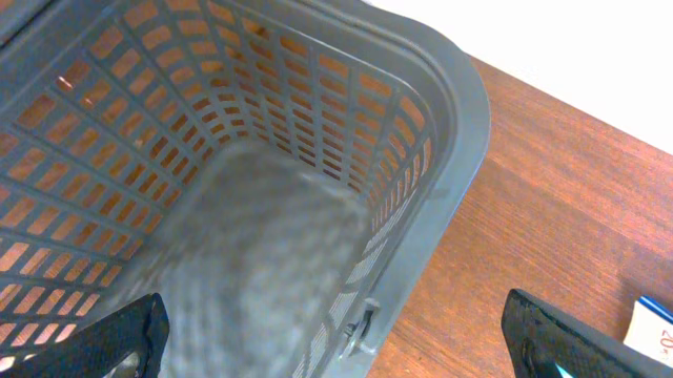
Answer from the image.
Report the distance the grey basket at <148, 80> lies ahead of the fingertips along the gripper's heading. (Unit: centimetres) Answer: 27.9 centimetres
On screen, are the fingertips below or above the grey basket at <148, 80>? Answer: Below
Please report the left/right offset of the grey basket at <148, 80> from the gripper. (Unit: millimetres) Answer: Left 188 millimetres
